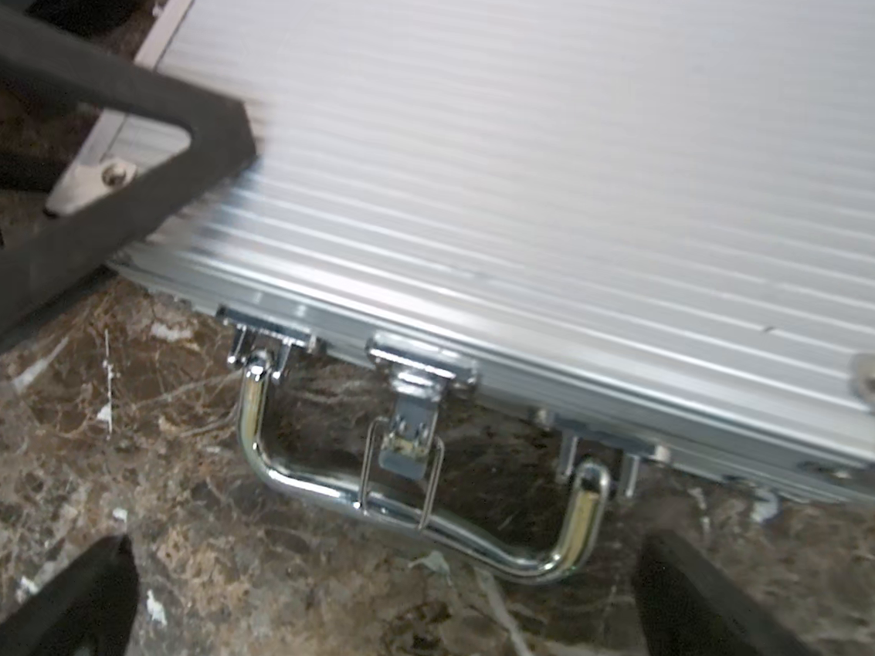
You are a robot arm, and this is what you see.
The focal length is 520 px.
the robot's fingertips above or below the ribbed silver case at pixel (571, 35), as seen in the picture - below
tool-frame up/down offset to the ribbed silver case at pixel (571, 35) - up 7.7 cm
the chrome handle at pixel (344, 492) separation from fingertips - 6.1 cm
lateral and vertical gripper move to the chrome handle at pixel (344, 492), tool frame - left 1.3 cm and down 3.7 cm
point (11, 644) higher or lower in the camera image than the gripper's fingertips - lower
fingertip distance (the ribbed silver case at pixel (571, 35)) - 12.6 cm
